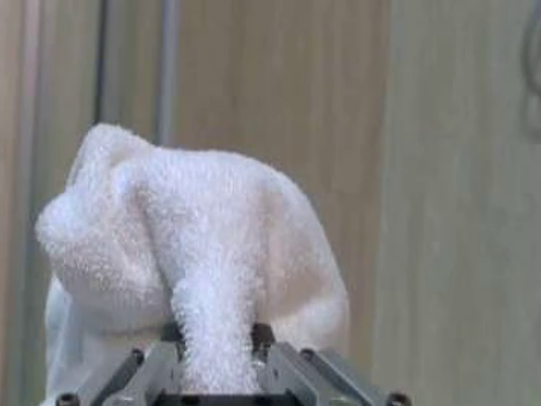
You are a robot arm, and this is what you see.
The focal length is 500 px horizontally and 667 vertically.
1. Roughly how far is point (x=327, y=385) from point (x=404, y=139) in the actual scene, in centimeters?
They're about 108.6 cm apart.
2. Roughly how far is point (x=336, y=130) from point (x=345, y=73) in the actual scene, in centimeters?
They're about 9.4 cm apart.
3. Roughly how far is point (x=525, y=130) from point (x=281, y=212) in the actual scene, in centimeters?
They're about 92.4 cm apart.
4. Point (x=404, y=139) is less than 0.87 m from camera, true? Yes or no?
no
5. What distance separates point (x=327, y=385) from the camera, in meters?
It's roughly 0.144 m from the lens.
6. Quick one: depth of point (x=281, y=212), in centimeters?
About 21.1 cm.
